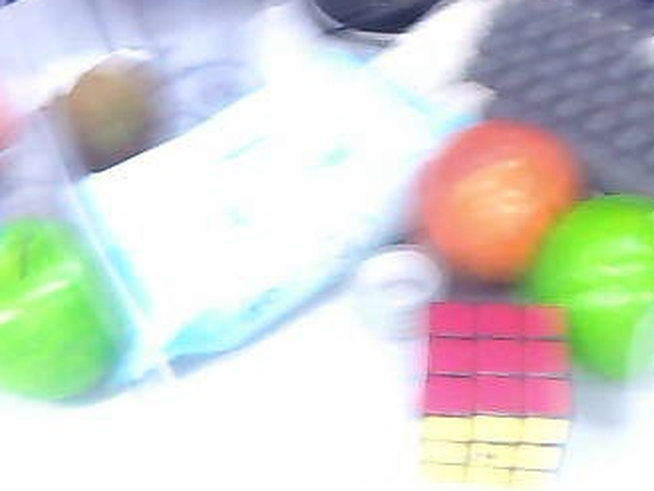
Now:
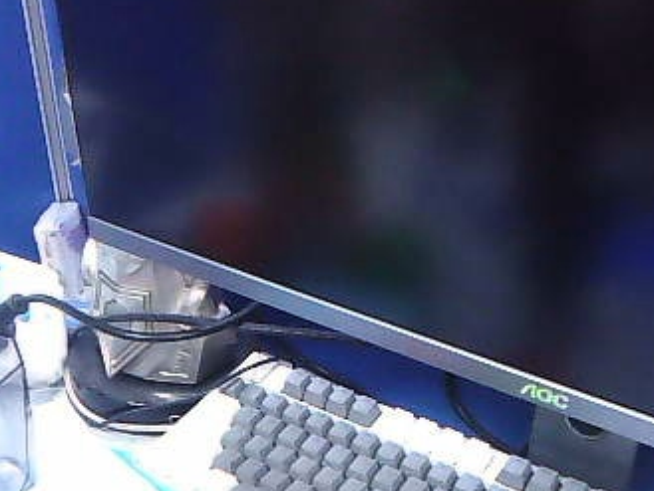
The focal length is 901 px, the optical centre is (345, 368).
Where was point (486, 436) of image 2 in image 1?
out of view
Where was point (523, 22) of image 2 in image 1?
out of view
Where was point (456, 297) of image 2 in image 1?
out of view
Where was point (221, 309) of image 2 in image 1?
out of view
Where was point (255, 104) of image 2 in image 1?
out of view
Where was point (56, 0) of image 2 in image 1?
out of view
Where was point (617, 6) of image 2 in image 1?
out of view
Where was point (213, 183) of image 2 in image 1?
out of view
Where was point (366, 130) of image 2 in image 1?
out of view
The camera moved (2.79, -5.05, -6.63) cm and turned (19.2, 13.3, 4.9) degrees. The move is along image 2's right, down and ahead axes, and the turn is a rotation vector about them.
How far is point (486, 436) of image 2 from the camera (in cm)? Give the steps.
In image 1: out of view, so can't triangulate
Estimated depth: about 61.7 cm
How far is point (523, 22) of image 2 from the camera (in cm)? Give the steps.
In image 1: out of view, so can't triangulate
Estimated depth: about 35.1 cm
